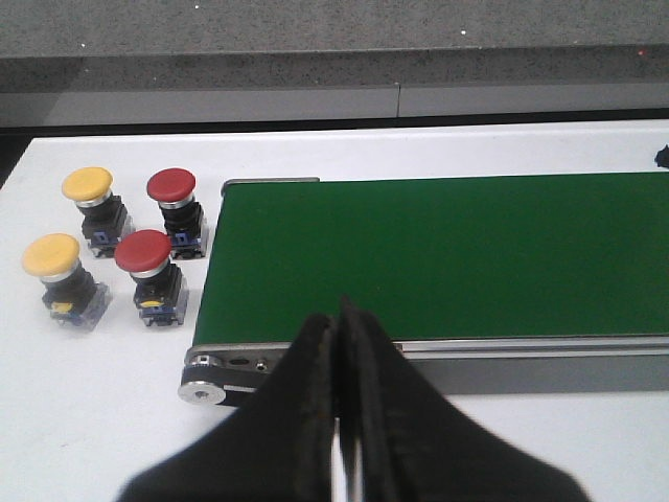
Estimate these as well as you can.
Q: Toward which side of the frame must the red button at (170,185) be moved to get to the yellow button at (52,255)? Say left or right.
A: left
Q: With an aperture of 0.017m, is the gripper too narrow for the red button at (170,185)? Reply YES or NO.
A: YES.
